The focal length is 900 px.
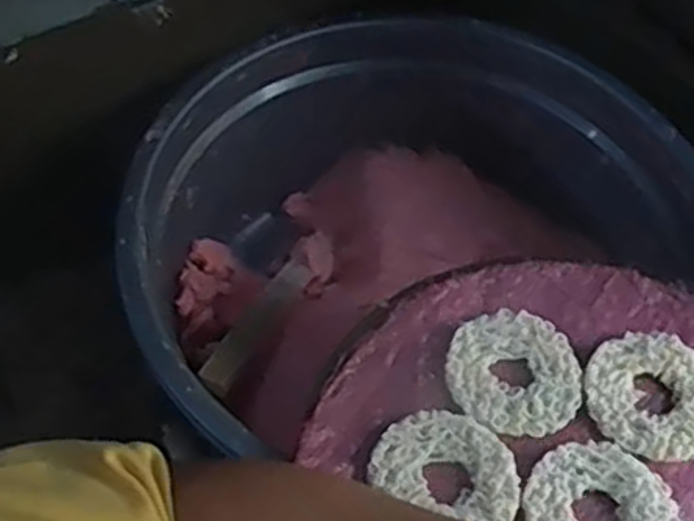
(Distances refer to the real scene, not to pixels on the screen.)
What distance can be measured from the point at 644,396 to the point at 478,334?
4.06 inches

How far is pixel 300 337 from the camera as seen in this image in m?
0.676

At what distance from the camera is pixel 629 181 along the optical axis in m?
0.732

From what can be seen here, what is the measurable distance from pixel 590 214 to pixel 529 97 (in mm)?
109

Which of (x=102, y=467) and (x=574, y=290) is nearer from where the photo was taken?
(x=102, y=467)

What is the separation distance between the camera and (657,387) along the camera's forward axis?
544mm

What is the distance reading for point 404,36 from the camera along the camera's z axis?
0.727 meters

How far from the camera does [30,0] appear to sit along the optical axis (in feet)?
1.934

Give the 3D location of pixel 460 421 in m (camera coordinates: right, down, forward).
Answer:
(0.064, 0.092, 0.515)

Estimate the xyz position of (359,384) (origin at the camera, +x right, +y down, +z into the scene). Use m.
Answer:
(0.007, 0.072, 0.523)

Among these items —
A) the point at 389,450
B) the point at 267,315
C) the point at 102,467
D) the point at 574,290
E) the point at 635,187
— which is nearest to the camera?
the point at 102,467

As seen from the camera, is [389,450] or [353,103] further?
[353,103]

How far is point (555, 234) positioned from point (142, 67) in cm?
36.5

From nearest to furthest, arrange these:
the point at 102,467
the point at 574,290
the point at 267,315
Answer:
the point at 102,467
the point at 574,290
the point at 267,315

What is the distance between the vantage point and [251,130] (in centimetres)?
72.3

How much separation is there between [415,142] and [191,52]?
0.705 feet

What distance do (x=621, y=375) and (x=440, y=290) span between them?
0.117 metres

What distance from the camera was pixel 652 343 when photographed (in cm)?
55.3

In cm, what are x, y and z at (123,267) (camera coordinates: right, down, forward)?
(-13.8, 0.4, 55.1)

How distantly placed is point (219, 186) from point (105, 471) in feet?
1.405

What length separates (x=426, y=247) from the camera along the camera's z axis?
2.532ft

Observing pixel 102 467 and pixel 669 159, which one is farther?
pixel 669 159

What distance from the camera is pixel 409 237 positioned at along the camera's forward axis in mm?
770
